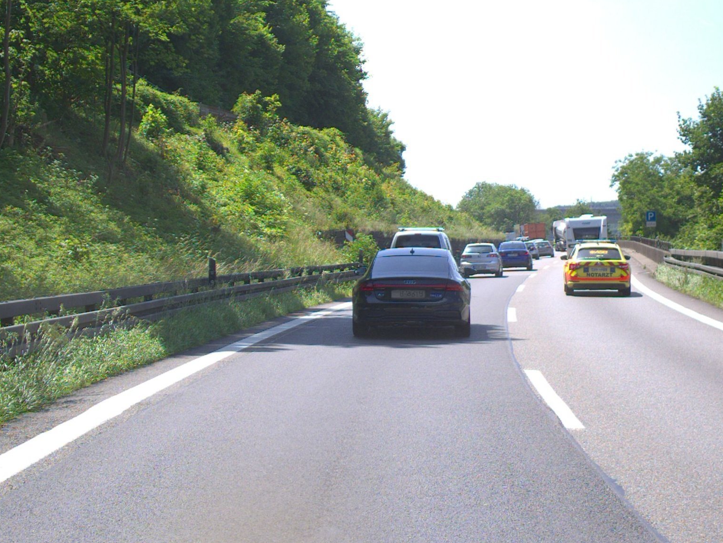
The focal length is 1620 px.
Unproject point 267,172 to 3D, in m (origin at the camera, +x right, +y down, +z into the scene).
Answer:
(-3.43, -3.59, 59.16)

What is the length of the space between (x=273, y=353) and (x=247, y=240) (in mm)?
24891

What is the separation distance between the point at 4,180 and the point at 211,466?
30450mm

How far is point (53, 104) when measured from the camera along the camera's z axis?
47.2 metres

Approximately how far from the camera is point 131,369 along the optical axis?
18430 millimetres

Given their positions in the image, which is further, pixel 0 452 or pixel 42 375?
pixel 42 375

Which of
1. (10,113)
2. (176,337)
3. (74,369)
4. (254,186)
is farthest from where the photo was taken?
(254,186)

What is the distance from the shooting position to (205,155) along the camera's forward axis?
55.5 m

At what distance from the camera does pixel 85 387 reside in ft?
53.2

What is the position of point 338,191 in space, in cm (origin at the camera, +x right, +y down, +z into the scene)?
(-93, -323, 6593)

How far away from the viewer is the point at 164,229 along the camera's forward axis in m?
43.3

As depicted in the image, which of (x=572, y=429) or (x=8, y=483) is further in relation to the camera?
(x=572, y=429)

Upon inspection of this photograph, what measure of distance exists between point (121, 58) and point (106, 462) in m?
43.4

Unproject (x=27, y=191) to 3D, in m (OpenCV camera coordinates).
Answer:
(-8.29, -1.96, 40.16)

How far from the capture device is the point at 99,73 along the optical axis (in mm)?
49297

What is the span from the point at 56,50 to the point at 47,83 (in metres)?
1.85

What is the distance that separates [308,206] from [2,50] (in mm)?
13388

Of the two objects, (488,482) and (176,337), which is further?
(176,337)

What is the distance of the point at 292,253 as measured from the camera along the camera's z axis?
45220 mm

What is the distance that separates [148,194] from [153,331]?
1031 inches

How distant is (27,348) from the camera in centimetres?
1494

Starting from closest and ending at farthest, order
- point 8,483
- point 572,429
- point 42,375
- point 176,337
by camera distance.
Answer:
point 8,483 < point 572,429 < point 42,375 < point 176,337

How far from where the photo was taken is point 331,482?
1033cm
